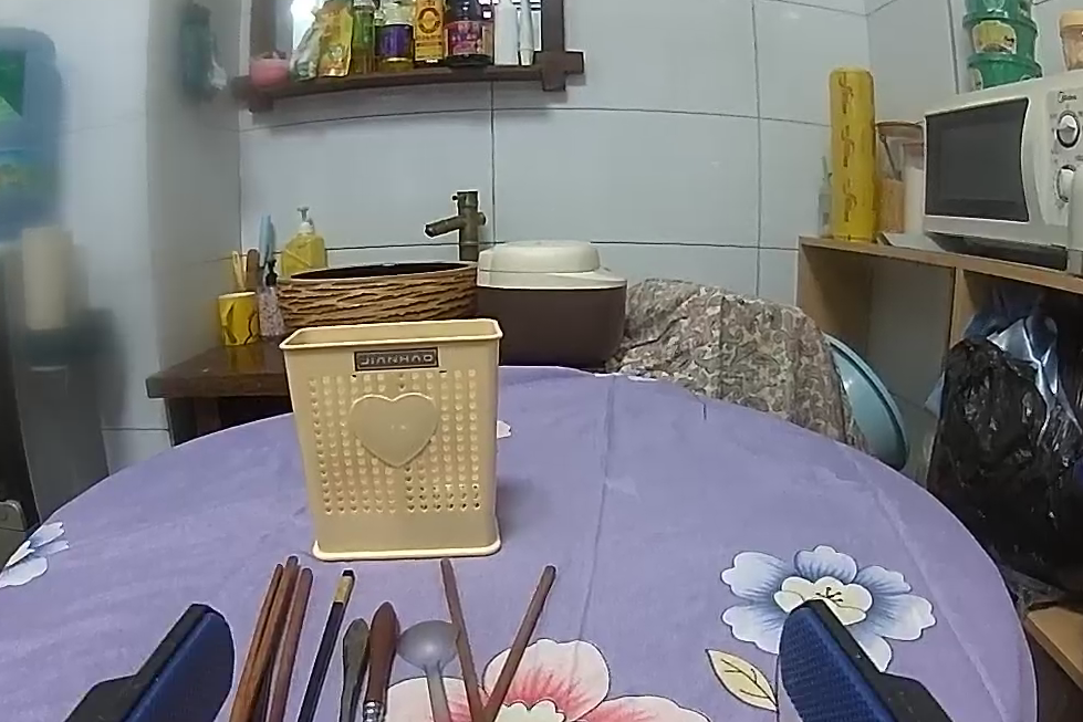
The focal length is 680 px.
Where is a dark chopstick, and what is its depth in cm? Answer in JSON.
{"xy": [306, 717], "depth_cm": 30.4}
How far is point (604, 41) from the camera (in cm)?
131.8
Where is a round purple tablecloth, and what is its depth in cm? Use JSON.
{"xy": [725, 498], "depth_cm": 54.3}
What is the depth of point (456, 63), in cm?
125.5
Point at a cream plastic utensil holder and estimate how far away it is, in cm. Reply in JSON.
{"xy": [407, 456], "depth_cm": 44.4}
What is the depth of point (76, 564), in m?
0.433
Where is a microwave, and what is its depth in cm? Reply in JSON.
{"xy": [1012, 159], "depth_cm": 73.2}
